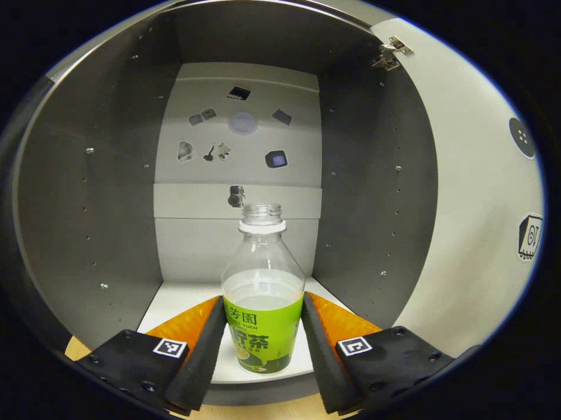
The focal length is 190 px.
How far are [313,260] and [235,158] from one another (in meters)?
0.302

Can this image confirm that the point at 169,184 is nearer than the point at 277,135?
Yes

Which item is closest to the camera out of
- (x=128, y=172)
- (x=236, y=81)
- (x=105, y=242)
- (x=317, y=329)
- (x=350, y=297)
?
(x=317, y=329)

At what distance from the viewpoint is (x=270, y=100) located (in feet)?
1.167

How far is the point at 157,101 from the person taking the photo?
23.3 centimetres

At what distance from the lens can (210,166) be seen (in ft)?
1.073

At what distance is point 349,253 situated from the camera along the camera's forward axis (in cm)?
30.0

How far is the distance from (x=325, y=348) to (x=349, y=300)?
25.9 centimetres

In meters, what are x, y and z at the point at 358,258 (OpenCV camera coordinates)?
(0.127, 0.087, 0.275)

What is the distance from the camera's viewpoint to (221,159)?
0.333m

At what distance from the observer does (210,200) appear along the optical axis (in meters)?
0.329

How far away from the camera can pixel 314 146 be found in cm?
38.9

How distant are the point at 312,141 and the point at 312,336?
0.400m

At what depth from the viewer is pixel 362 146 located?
0.271 metres

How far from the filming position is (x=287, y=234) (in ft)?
1.247

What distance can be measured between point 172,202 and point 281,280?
0.962ft

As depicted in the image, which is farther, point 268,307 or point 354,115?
point 354,115

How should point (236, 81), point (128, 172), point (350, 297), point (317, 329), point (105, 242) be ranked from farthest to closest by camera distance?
point (236, 81) → point (350, 297) → point (128, 172) → point (105, 242) → point (317, 329)

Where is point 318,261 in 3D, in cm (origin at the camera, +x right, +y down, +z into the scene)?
(8.6, 13.0, 39.7)

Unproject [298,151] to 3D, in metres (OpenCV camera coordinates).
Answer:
(0.040, -0.141, 0.378)

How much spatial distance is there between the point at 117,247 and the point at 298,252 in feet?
1.110

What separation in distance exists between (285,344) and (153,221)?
323 mm
